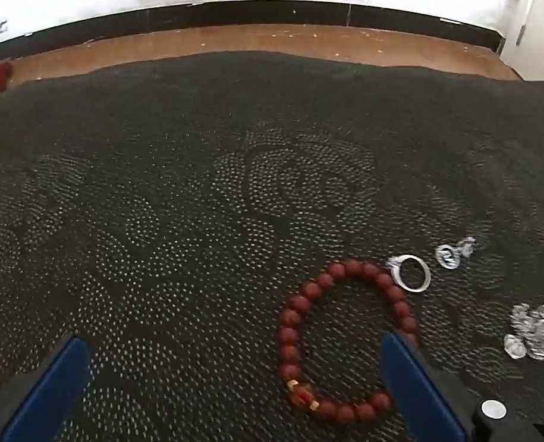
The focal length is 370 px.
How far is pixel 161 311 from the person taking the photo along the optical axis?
0.146 m

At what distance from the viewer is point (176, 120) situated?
0.723 ft

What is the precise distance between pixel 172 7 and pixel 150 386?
1.393 m

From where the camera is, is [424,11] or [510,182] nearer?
[510,182]

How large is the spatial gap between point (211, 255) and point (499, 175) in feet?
0.644

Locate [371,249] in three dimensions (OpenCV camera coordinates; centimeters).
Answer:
(4.8, 1.3, 17.2)

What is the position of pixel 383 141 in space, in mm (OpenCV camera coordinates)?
(71, -50, 220)

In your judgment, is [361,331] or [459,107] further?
[459,107]

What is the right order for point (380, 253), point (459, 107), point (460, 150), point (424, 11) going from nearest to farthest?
point (380, 253), point (460, 150), point (459, 107), point (424, 11)

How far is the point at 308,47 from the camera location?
3.898 feet

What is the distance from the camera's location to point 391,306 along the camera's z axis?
6.02 inches

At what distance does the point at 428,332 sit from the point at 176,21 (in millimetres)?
1407

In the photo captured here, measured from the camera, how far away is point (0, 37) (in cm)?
106.0

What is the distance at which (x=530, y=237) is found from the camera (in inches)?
7.28

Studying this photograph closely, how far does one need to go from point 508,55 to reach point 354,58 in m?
0.876

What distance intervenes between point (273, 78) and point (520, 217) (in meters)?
0.196

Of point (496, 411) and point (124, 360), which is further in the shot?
point (124, 360)

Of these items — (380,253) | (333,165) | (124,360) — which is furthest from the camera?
(333,165)

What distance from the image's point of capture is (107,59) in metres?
1.108

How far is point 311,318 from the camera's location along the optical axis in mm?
149

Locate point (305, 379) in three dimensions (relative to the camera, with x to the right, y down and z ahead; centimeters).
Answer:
(1.4, 6.1, 13.2)

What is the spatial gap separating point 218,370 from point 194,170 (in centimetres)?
10.8

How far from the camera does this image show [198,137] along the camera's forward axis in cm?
21.1
